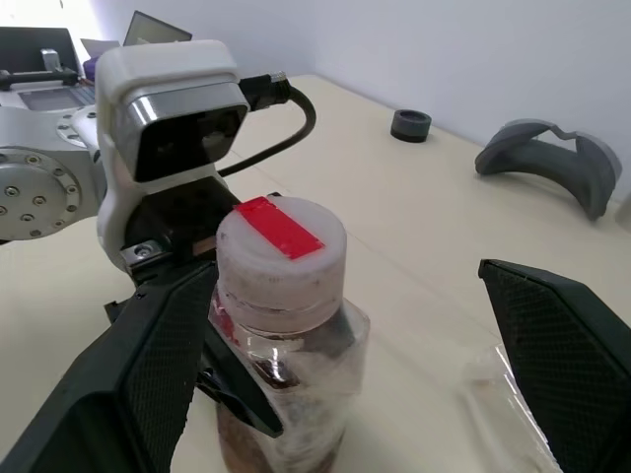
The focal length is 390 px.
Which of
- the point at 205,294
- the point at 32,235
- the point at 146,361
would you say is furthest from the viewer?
the point at 32,235

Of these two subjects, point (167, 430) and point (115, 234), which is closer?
point (167, 430)

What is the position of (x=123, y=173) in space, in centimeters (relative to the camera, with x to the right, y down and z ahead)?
(-7.3, -2.4, 15.4)

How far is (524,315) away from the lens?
3.29 inches

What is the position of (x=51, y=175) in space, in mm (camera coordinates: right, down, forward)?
(-125, -28, 188)

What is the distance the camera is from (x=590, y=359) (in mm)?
64

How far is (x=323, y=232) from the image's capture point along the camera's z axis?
120 mm

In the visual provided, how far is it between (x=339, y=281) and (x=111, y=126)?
9.5 centimetres

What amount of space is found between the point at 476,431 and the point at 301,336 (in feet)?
0.702

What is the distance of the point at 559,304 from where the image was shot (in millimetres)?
72

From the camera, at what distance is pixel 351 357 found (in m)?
0.127

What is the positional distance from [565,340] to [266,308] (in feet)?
0.231

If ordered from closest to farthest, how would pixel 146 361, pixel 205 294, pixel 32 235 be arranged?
pixel 146 361, pixel 205 294, pixel 32 235

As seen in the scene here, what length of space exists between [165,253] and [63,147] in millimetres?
85

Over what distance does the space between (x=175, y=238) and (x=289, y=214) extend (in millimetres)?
53

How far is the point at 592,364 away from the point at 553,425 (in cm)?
1.8

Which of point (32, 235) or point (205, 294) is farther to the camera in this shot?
point (32, 235)

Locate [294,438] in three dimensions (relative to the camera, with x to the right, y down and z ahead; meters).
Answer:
(-0.005, 0.077, 0.145)

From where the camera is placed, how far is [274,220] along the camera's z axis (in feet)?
0.407

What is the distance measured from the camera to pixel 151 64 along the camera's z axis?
0.388 ft

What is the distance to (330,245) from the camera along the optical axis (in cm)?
11.6

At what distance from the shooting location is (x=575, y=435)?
0.068 meters

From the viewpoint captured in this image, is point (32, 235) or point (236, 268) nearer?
point (236, 268)
